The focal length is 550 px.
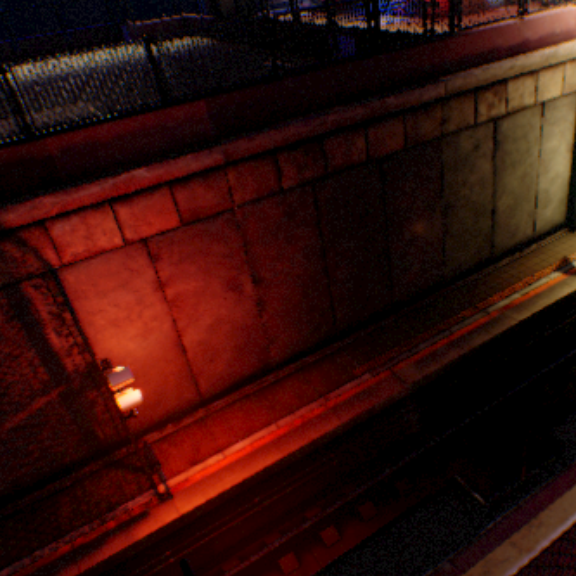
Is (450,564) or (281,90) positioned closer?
(450,564)

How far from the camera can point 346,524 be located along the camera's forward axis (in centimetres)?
1209

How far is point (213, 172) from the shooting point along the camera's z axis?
12019 mm

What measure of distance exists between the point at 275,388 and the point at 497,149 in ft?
30.6

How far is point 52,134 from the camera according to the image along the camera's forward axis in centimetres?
1082

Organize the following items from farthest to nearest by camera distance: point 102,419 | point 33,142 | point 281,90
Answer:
point 102,419
point 281,90
point 33,142

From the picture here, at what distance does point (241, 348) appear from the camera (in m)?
14.2

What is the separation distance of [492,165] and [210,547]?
12.6 meters

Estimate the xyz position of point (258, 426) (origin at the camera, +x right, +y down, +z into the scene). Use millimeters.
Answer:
(-630, 3361, 13546)

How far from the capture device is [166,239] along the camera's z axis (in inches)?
479

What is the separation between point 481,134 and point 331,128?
515 centimetres

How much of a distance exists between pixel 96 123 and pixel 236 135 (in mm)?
2717

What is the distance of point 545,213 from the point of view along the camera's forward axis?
58.6 ft

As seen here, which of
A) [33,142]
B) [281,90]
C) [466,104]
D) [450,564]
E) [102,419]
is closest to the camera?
[450,564]

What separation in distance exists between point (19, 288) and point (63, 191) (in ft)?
6.84

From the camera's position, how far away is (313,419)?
43.7 ft

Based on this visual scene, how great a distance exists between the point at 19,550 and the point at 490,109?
1533cm

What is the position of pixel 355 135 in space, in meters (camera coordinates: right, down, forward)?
(1.69, -3.64, 13.23)

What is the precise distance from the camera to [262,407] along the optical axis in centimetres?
1410

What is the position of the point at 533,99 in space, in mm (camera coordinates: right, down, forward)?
(7227, -5515, 15475)

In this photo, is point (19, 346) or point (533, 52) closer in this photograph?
point (19, 346)

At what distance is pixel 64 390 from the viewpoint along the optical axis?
1249 cm

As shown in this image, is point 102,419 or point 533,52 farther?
point 533,52
